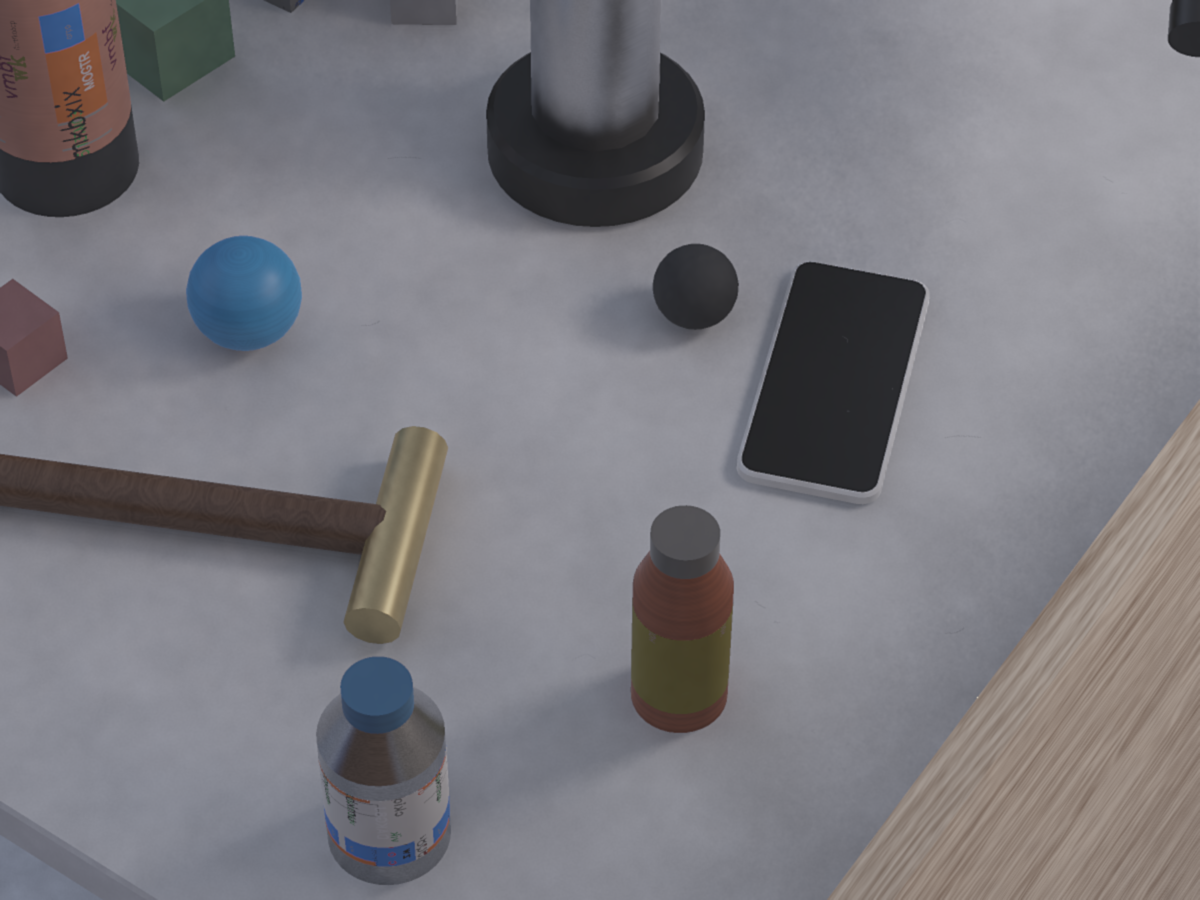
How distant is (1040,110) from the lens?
1.673 meters

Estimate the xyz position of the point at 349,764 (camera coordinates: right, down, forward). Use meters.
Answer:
(-0.104, 0.130, 1.303)

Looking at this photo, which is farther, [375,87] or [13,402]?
[375,87]

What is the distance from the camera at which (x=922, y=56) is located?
1.699 meters

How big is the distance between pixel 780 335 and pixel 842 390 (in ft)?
0.152

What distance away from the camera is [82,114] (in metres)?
1.571

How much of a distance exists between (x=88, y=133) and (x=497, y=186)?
0.212 meters

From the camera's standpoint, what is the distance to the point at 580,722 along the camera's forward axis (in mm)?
1417

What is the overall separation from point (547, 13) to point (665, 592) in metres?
0.344

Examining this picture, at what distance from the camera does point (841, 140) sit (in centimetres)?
165.8

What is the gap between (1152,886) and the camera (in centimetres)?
163.8

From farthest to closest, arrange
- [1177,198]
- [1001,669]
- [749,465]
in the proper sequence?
[1177,198]
[749,465]
[1001,669]

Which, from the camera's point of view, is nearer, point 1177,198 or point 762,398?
point 762,398

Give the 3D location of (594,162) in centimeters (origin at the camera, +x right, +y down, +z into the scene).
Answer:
(-0.3, -14.6, 159.7)

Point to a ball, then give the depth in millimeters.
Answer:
(244, 293), 1519 millimeters

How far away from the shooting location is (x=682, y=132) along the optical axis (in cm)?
161.1

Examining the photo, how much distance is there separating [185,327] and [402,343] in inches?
4.30

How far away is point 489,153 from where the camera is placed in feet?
5.353
